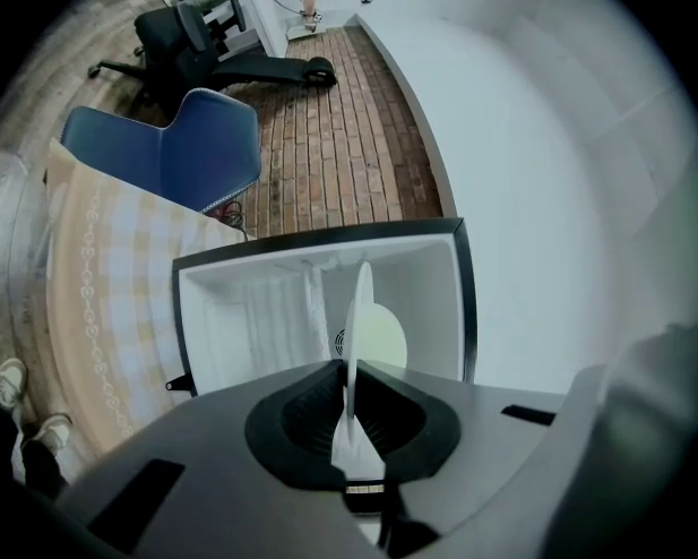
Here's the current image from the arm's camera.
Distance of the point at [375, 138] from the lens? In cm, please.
62.2
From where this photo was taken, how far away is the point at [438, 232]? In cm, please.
19.3
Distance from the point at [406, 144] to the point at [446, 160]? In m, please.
0.242
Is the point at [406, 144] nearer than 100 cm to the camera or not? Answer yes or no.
yes
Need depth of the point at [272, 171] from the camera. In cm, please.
64.1
